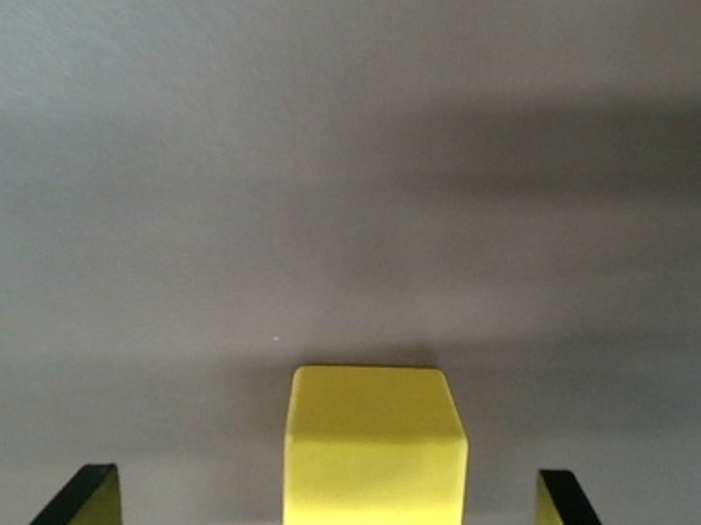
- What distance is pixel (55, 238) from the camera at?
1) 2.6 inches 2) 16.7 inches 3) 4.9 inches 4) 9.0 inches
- 4
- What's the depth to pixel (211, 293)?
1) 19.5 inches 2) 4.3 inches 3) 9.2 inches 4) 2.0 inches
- 3
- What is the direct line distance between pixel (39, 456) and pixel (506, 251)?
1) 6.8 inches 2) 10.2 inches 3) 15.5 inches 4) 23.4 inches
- 1
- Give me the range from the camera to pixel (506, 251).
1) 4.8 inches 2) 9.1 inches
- 2
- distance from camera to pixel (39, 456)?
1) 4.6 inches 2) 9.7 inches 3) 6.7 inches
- 2
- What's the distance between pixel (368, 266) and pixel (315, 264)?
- 0.7 inches
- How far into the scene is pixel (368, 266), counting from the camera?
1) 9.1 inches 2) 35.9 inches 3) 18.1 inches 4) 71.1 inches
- 1
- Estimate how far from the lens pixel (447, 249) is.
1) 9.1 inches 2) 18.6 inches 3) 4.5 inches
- 1
